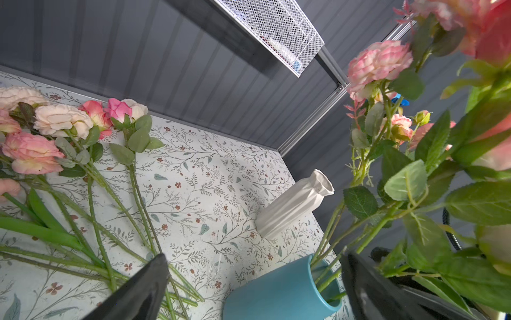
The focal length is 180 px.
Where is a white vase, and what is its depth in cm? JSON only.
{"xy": [300, 199], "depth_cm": 45.2}
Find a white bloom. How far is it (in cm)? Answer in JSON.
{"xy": [56, 117], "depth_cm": 31.9}
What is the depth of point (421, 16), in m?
0.180
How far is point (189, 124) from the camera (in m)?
0.649
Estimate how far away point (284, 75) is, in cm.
69.3
